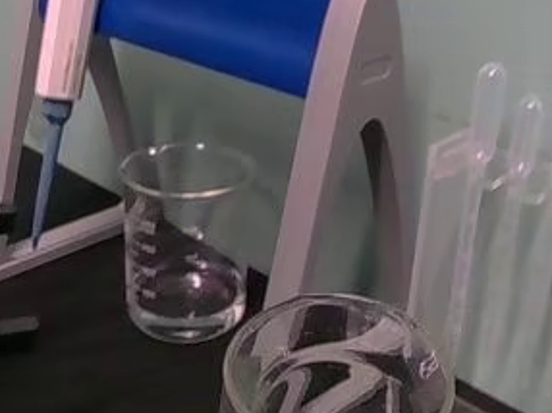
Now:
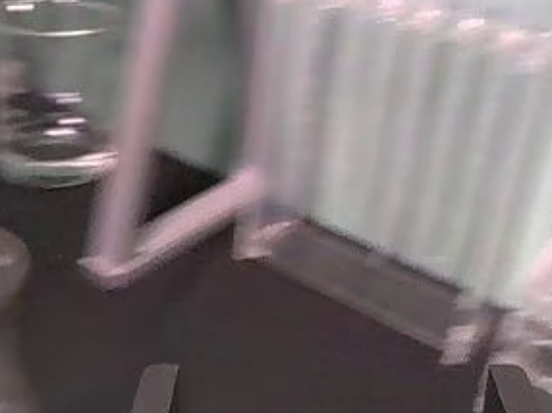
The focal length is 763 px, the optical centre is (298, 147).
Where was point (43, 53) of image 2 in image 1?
[182, 214]
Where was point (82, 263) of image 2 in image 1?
out of view
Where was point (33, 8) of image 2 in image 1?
[166, 154]
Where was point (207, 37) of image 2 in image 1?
[344, 186]
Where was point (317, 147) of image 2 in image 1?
[467, 311]
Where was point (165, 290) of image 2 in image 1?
out of view
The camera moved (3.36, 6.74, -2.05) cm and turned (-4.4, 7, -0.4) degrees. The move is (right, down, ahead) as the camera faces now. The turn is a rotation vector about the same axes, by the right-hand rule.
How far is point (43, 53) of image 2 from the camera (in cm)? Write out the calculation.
Match in image 1: (182, 214)
Lens distortion: small
With the camera's turn undone = (182, 214) rotated by (4.4, -7, 0.4) degrees = (85, 155)
Disparity in y = 155 - 53 = 102 px
Pixels from centre = 155 - 147 = 8 px
Depth = (focal length * move down - pixels from centre * move ahead) / disparity = (763 * 6.74 - 8 * (-2.05)) / 102 = (5142.62 - (-16.4)) / 102 = 5159.02 / 102 = 50.6 cm
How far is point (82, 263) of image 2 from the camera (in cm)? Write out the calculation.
Match in image 1: out of view, so can't triangulate
Estimated depth: about 46.7 cm
